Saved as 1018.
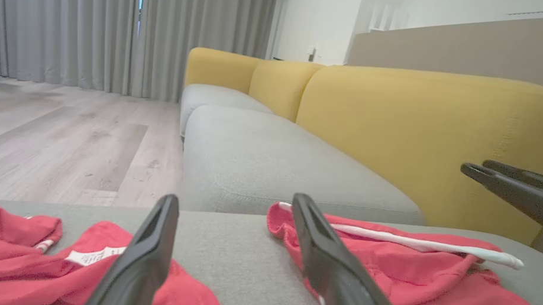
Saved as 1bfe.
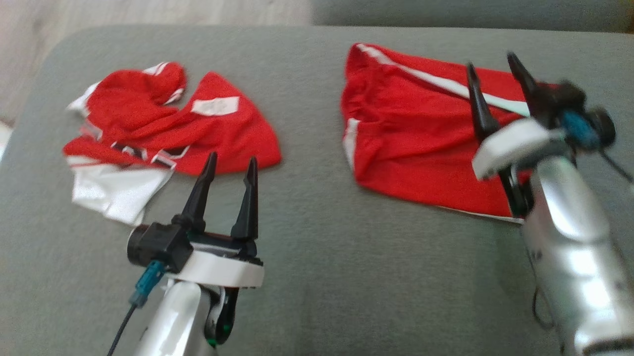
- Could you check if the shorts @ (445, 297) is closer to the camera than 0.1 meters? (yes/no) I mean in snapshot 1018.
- no
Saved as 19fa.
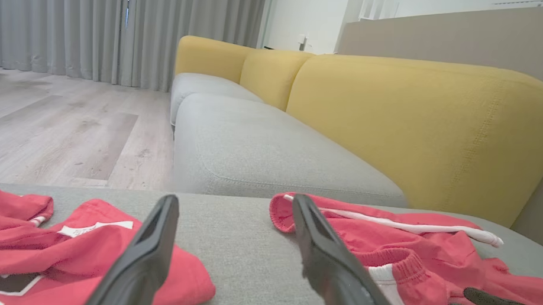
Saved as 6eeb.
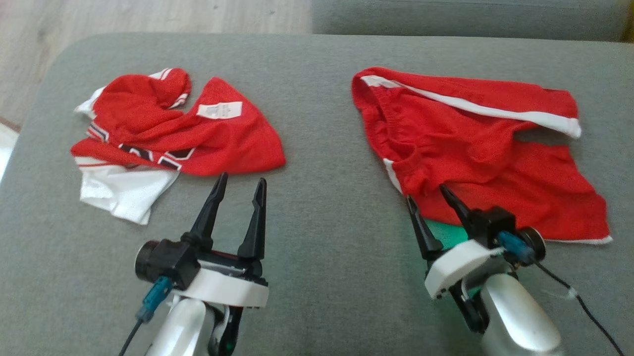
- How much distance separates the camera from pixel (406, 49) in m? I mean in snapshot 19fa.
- Along the camera's viewing axis, pixel (406, 49) is 1.41 meters out.
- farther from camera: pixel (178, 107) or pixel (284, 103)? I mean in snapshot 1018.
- Comparing pixel (284, 103) and pixel (178, 107), the more distant object is pixel (178, 107).
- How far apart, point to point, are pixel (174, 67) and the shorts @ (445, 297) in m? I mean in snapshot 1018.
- The direct distance between pixel (174, 67) and the shorts @ (445, 297) works out to 3.54 meters.
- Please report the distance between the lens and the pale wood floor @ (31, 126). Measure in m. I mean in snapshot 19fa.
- Measured from the camera, the pale wood floor @ (31, 126) is 1.45 meters away.
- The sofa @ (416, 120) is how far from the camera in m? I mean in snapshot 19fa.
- The scene depth at the sofa @ (416, 120) is 0.87 meters.
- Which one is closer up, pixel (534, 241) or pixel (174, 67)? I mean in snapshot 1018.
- Between pixel (534, 241) and pixel (174, 67), the one that comes first in depth is pixel (534, 241).
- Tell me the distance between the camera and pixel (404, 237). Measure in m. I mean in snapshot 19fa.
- The estimated depth of pixel (404, 237) from the camera is 0.33 meters.
